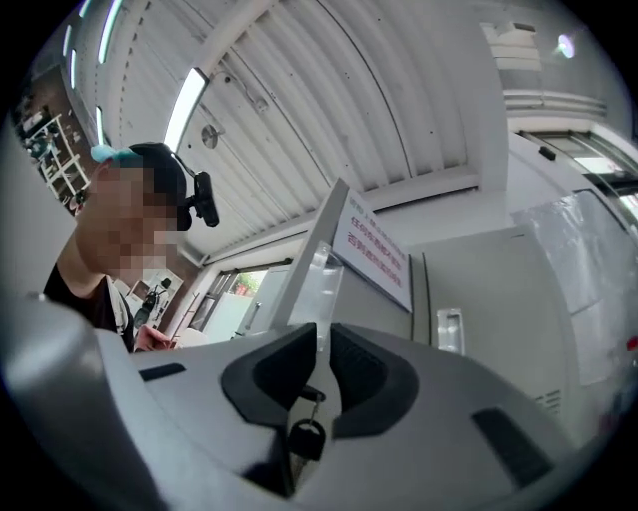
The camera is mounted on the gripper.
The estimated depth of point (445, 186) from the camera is 88.1 centimetres.
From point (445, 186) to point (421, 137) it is 41.5 centimetres.
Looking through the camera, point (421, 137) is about 81.7 centimetres away.
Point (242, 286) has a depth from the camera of 274.4 centimetres.
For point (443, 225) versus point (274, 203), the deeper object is point (274, 203).
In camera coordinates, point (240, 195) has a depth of 184.3 centimetres.
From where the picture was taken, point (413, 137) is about 84.3 centimetres away.
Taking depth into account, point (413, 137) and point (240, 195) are 204.2 centimetres apart.
